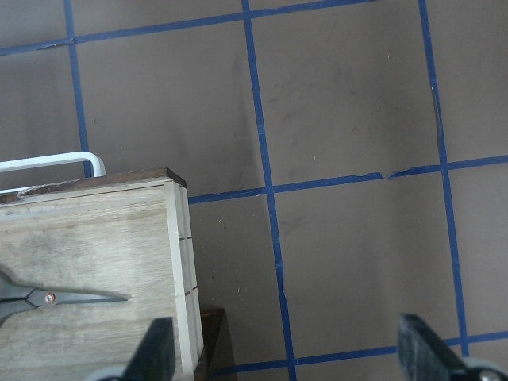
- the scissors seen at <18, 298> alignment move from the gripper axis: 0.263 metres left and 0.077 metres down.
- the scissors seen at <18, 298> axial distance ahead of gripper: 0.215 metres.
